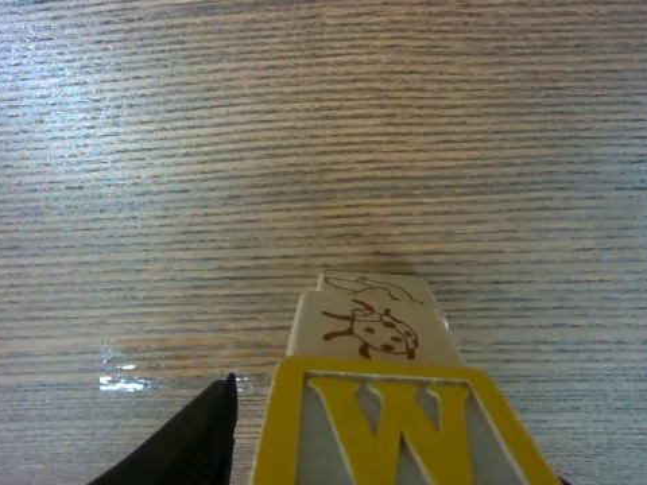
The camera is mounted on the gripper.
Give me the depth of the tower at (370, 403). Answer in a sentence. The tower at (370, 403) sits about 2.6 in away.
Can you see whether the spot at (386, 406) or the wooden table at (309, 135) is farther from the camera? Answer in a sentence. That would be the wooden table at (309, 135).
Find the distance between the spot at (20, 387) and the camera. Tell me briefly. Roughly 5.4 in from the viewpoint.
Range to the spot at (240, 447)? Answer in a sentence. It's about 5.5 in away.
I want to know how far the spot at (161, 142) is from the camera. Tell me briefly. Estimated at 4.6 in.
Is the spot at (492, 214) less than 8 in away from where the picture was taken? Yep
